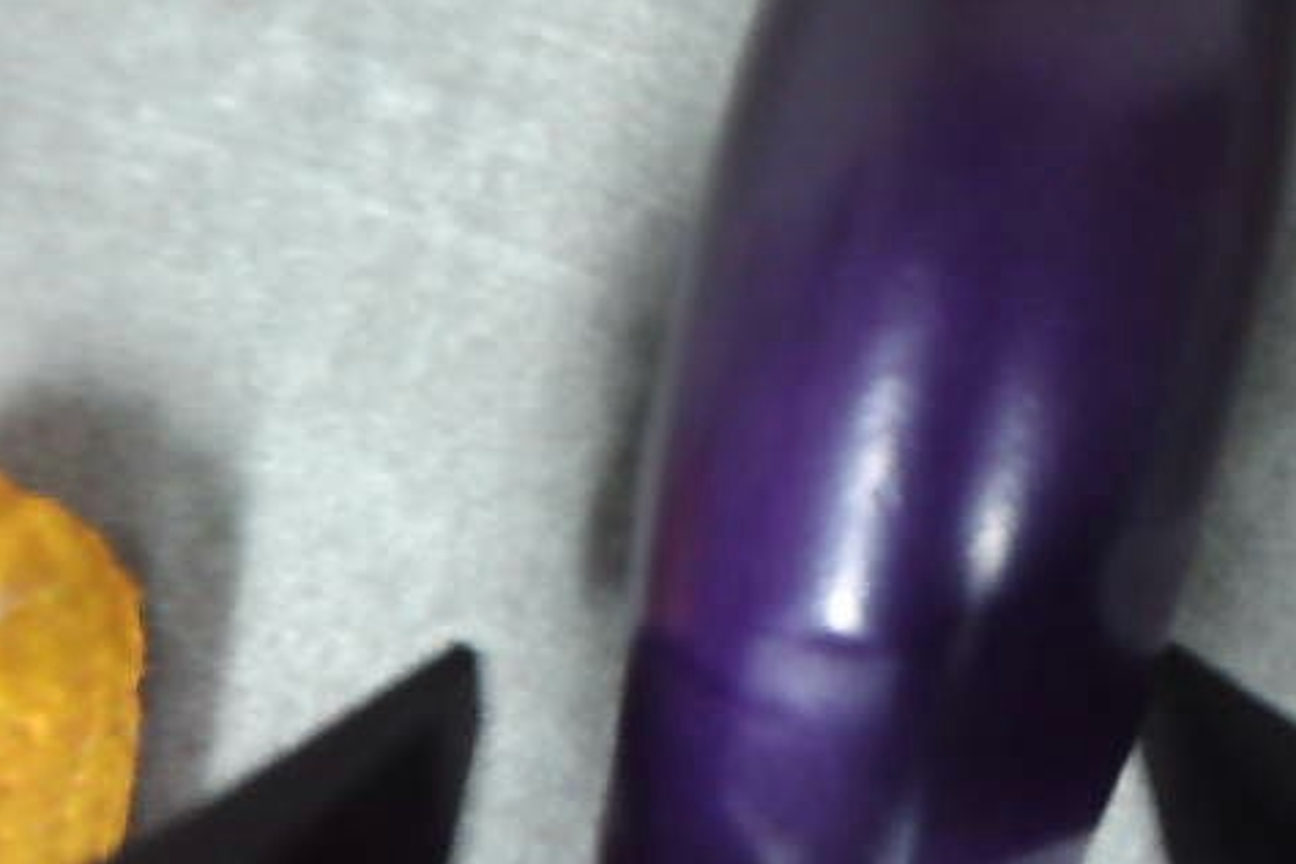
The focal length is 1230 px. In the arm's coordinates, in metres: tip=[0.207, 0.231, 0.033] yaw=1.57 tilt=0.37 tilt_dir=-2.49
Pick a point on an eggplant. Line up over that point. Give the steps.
Eggplant: at (974, 414)
Spot straight below the gripper: (813, 677)
Error right in the picture ~ 0.019 m
Error up in the picture ~ 0.031 m
Picture right, in the arm's axes = (cos(yaw), sin(yaw)) = (cos(1.57), sin(1.57)) = (0.001, 1.000)
Picture up, in the arm's axes = (-sin(yaw), cos(yaw)) = (-1.000, 0.001)
Move = error right * picture right + error up * picture up = 0.019 * (0.001, 1.000) + 0.031 * (-1.000, 0.001) = (-0.031, 0.019) m
New position = tip + move = (0.207, 0.231) + (-0.031, 0.019) = (0.176, 0.250) m
Length of the move = sqrt((-0.031)**2 + 0.019**2) = 0.036 m
Lined up already (within 0.02 m)? 0.036 >= 0.02, so no
